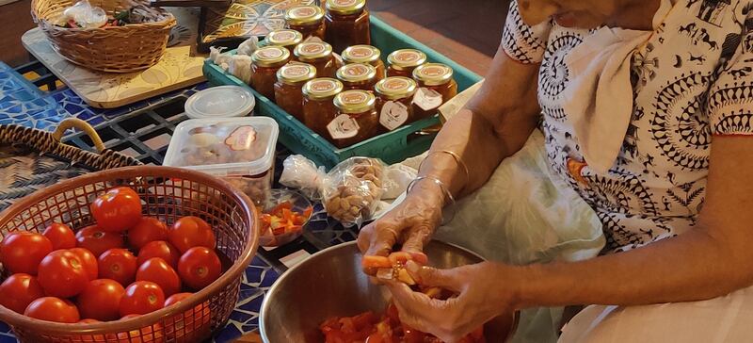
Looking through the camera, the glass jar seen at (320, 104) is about 2.05 m away.
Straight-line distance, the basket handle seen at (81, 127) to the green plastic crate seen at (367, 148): 0.46 m.
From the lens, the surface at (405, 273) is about 1.56 m away.
